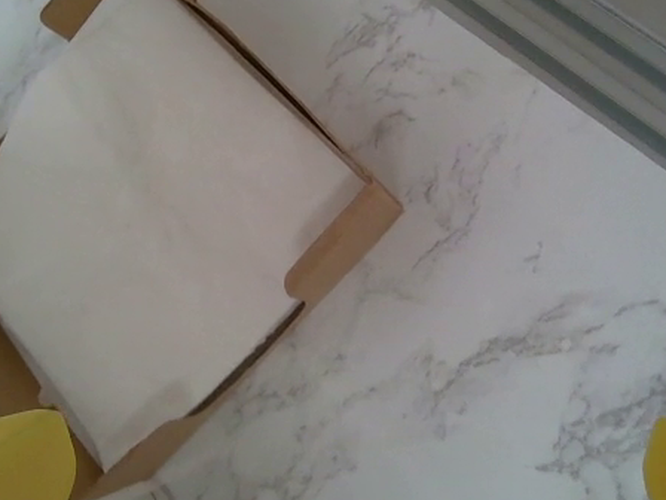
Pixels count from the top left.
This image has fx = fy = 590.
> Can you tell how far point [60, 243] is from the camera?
327mm.
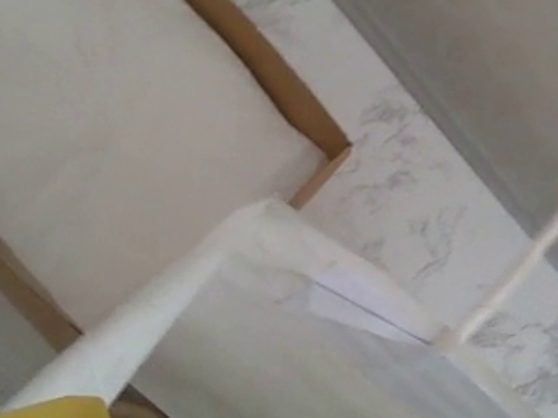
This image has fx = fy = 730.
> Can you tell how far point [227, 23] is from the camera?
488mm.
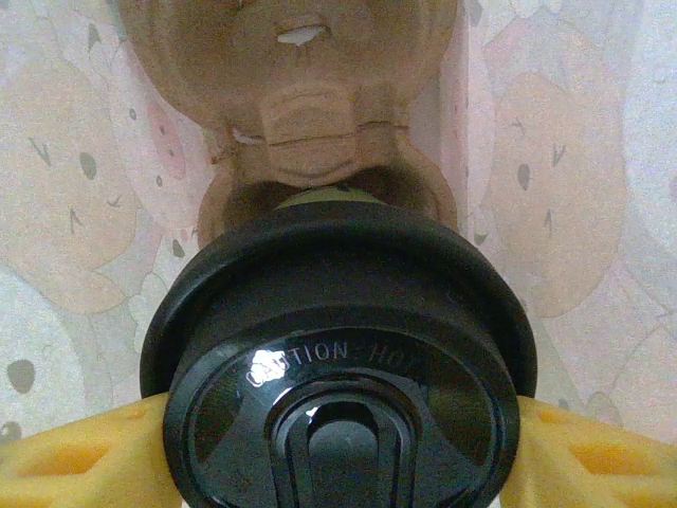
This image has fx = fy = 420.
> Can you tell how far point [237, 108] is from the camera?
154mm.
